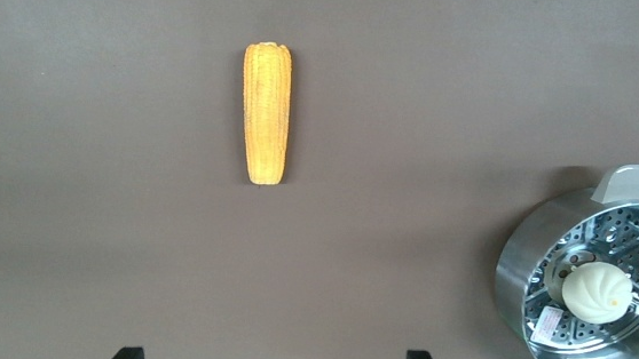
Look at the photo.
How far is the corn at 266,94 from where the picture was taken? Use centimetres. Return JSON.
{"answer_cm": 46.8}
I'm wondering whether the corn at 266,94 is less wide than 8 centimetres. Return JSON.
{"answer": true}
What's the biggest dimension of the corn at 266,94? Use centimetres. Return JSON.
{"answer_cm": 15.1}
